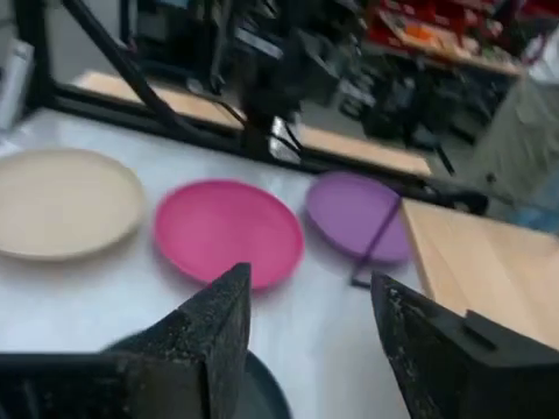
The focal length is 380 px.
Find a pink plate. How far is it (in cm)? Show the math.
Pixel: (225, 225)
Edges: (155, 224), (303, 241)
Size in pixels = √((303 - 155)² + (241 - 224)²) = 149 px
Actual size ≈ 18.7 cm
Depth = focal length × actual size / size in pixels = 380 × 18.7 / 149 = 47.7 cm
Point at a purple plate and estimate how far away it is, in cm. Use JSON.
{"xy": [352, 201], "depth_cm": 61.4}
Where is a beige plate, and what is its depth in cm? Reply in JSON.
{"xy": [51, 203], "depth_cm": 45.4}
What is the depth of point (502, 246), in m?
0.378
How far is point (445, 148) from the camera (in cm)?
278.2
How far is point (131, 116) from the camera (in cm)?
62.0
